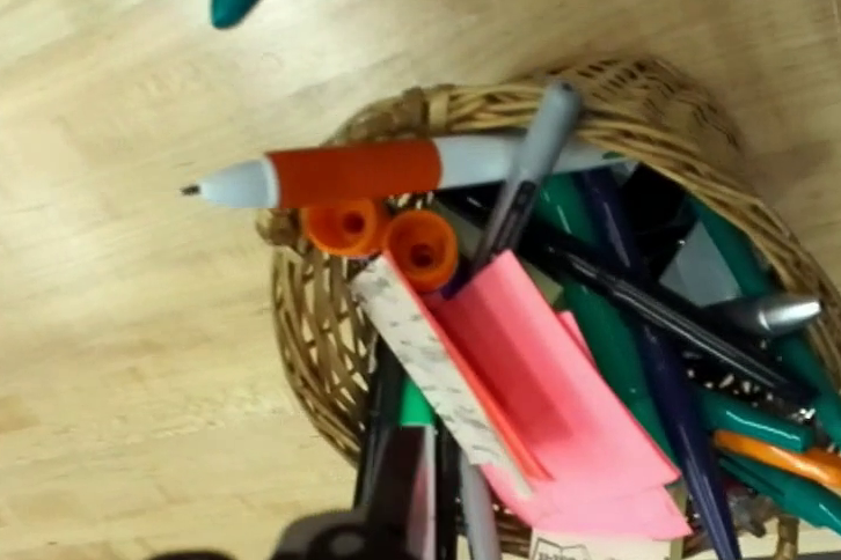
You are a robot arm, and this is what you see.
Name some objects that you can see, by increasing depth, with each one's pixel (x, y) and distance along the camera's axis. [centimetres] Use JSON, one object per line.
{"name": "gray marker", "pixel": [549, 131], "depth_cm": 19.5}
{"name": "orange and white pen", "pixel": [370, 170], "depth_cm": 19.7}
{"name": "gray marker", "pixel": [779, 314], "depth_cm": 21.3}
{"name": "orange cap", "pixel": [424, 247], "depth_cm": 23.7}
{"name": "orange cap", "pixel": [355, 228], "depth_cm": 23.8}
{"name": "black pen", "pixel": [556, 253], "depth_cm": 24.0}
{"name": "green pen", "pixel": [718, 411], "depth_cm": 24.7}
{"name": "pink sticky note pad", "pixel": [606, 474], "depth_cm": 24.8}
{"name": "green pen", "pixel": [608, 339], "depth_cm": 25.0}

